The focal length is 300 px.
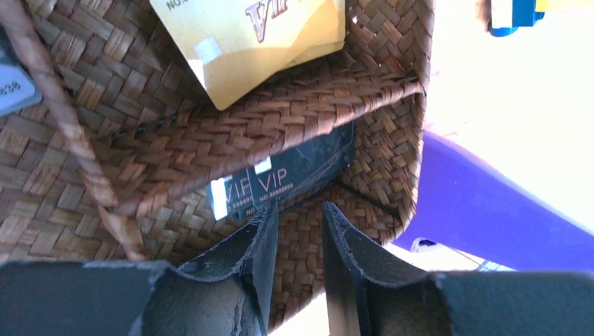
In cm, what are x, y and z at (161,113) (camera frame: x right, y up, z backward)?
(-7.2, 3.0, -15.5)

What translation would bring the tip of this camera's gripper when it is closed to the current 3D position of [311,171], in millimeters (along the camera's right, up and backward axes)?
(7, 17, -51)

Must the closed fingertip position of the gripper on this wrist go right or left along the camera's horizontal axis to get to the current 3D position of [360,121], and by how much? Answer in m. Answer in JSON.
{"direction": "right", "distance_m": 0.040}

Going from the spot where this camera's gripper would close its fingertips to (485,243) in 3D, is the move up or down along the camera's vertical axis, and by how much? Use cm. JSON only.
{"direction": "down", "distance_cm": 3.5}

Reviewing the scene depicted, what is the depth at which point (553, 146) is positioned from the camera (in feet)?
2.157

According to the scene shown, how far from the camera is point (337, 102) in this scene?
0.139m

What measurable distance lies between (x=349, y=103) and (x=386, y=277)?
0.302 feet

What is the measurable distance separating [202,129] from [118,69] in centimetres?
4.9

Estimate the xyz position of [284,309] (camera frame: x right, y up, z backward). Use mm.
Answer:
(-10, -72, -157)

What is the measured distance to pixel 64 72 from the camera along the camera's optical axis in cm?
12.7

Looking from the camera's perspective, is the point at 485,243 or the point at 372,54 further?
the point at 485,243

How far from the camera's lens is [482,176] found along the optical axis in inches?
8.93

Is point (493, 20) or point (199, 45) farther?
point (493, 20)

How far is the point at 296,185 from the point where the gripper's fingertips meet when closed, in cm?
4.8

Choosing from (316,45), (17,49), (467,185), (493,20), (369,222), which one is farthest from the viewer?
(493,20)

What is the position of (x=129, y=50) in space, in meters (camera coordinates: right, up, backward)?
(-0.079, 0.055, -0.137)

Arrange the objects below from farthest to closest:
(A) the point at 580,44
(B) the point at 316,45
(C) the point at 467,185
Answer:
1. (A) the point at 580,44
2. (C) the point at 467,185
3. (B) the point at 316,45

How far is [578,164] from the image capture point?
63.4 centimetres

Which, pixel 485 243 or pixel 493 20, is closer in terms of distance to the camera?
pixel 485 243

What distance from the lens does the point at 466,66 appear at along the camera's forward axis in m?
0.333

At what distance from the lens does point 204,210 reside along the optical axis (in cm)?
18.9

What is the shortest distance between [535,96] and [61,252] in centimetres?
65.5

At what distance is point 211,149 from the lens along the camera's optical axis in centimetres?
11.6

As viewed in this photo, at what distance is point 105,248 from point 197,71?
108 mm

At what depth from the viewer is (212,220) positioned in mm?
195

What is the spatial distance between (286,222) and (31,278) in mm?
186

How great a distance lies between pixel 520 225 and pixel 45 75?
252 millimetres
